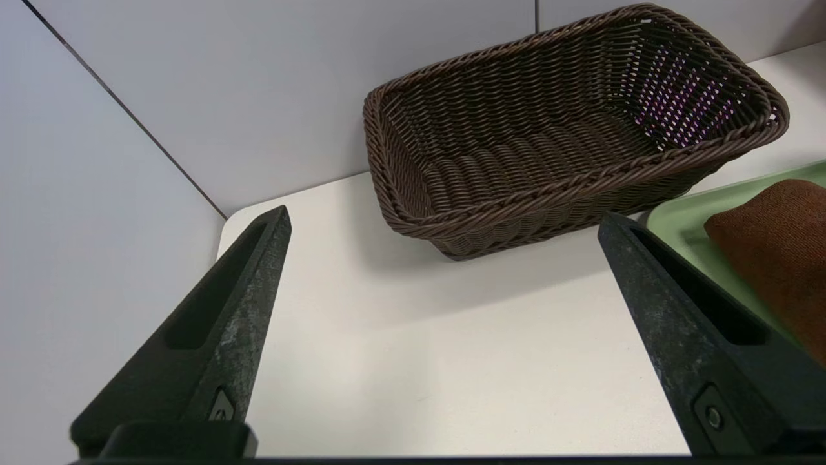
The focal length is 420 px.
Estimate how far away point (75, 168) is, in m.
0.328
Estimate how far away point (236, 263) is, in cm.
9.3
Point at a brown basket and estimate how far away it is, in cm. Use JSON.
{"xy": [568, 129], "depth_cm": 44.5}
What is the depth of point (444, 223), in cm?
29.3
